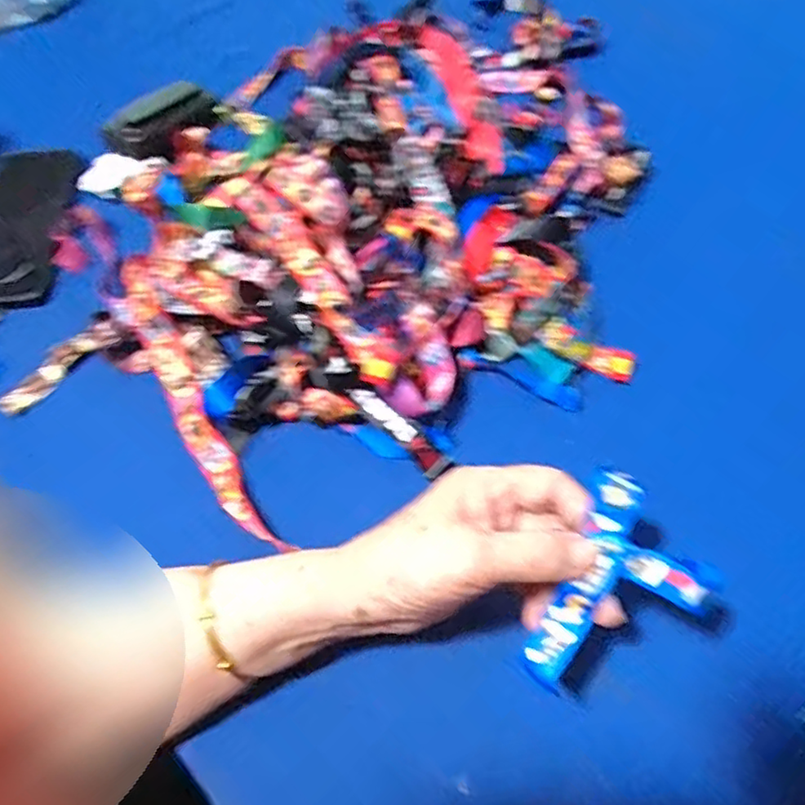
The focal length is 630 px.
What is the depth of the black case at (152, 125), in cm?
54.9
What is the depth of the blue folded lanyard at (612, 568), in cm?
31.7
